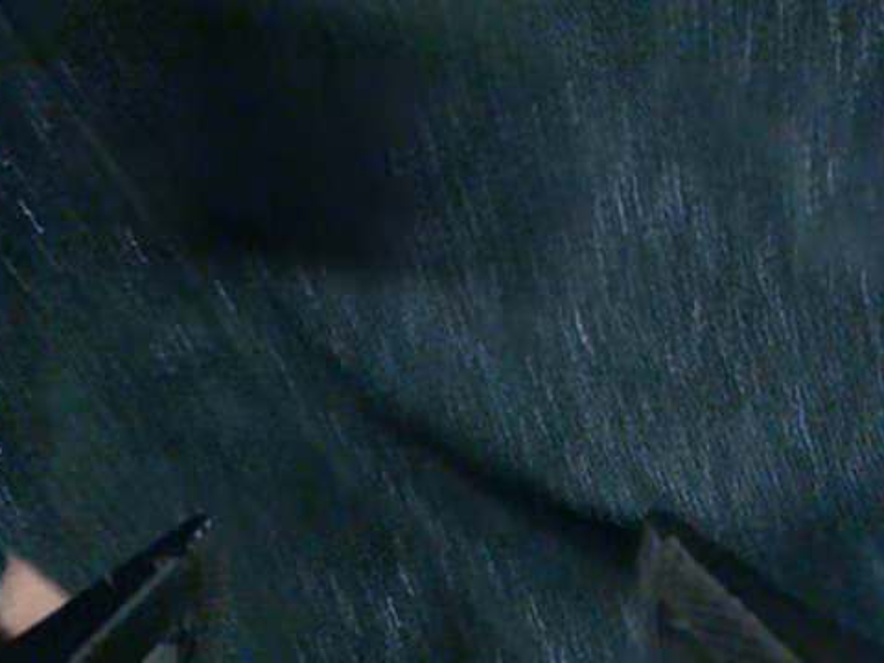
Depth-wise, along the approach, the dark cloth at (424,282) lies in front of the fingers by 0.133 meters.
